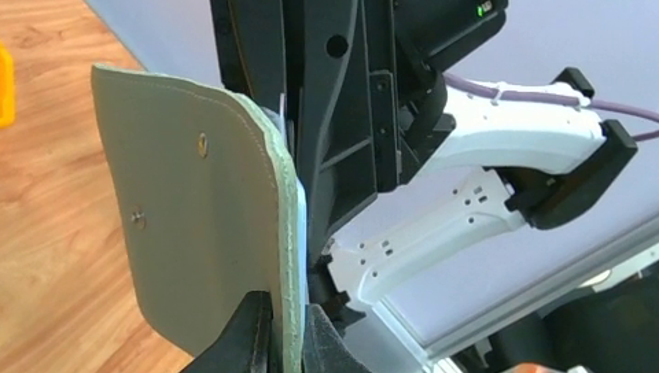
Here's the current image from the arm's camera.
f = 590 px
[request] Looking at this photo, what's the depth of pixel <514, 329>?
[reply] Approximately 249.8 cm.
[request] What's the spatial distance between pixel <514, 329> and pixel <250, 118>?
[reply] Approximately 257.5 cm.
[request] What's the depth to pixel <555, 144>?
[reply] Approximately 48.2 cm.
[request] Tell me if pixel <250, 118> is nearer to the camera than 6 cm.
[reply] No.
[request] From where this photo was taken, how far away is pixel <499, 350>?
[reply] Approximately 241.0 cm.
